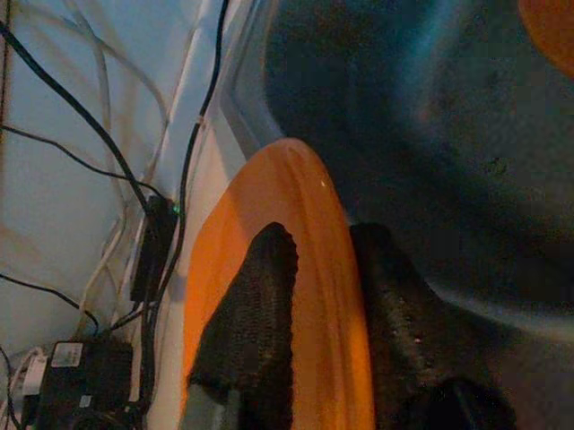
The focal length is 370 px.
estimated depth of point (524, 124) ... 10.6in
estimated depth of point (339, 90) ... 12.5in
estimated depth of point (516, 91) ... 11.1in
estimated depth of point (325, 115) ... 11.7in
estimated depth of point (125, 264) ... 20.2in
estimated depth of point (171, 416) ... 13.1in
